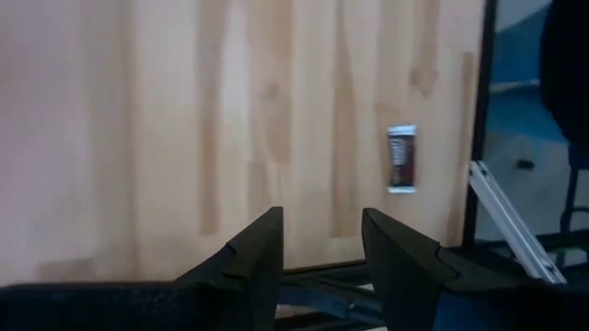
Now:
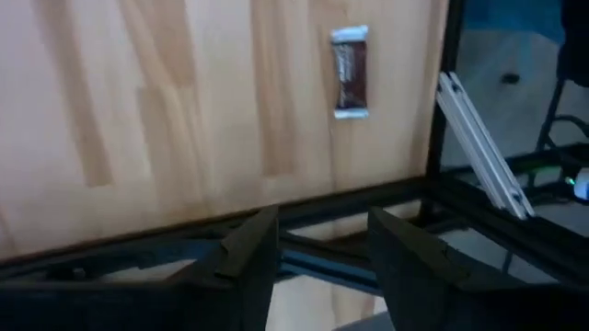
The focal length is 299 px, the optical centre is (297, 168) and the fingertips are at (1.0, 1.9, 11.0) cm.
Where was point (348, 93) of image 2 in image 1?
[400, 174]
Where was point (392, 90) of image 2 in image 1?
[433, 173]
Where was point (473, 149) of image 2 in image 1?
[504, 222]
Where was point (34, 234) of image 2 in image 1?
[153, 268]
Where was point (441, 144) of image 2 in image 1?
[474, 220]
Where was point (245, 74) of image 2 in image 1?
[325, 156]
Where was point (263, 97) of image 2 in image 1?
[336, 172]
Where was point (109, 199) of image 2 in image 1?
[212, 246]
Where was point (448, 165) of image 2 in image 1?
[482, 239]
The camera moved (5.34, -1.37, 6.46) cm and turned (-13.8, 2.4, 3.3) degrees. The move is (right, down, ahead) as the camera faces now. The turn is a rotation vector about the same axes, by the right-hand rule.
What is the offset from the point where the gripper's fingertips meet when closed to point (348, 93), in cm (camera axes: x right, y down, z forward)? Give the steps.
Same point in image 1: (400, 174)
Lens distortion: small
With the camera's turn undone = (400, 174) rotated by (13.8, -2.4, -3.3) degrees = (387, 96)
Parallax in x = 387 - 348 = 39 px
Pixels from centre = 387 - 297 = 90 px
Depth = (focal length * move right - pixels from centre * move ahead) / parallax = (299 * 5.34 - 90 * 6.46) / 39 = (1596.66 - 581.4) / 39 = 1015.26 / 39 = 26.0 cm
Right of the camera = (x - centre x) * depth / focal length = (348 - 297) * 26.0 / 299 = 4.4 cm
Down from the camera = (y - centre y) * depth / focal length = (93 - 168) * 26.0 / 299 = -6.5 cm
From the fingertips = (right, down, depth) - fingertips = (4.4, -6.5, 26.0) - (1.0, 1.9, 11.0) = (3.4, -8.4, 15.0) cm
Between the fingers? no
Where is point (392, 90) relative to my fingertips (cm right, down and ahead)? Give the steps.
Same point in image 1: (433, 173)
Lens distortion: small
With the camera's turn undone = (433, 173) rotated by (13.8, -2.4, -3.3) degrees = (420, 93)
Parallax in x = 420 - 392 = 28 px
Pixels from centre = 420 - 297 = 123 px
Depth = (focal length * move right - pixels from centre * move ahead) / parallax = (299 * 5.34 - 123 * 6.46) / 28 = (1596.66 - 794.58) / 28 = 802.08 / 28 = 28.6 cm
Right of the camera = (x - centre x) * depth / focal length = (392 - 297) * 28.6 / 299 = 9.1 cm
Down from the camera = (y - centre y) * depth / focal length = (90 - 168) * 28.6 / 299 = -7.5 cm
From the fingertips = (right, down, depth) - fingertips = (9.1, -7.5, 28.6) - (1.0, 1.9, 11.0) = (8.1, -9.4, 17.6) cm
Between the fingers? no
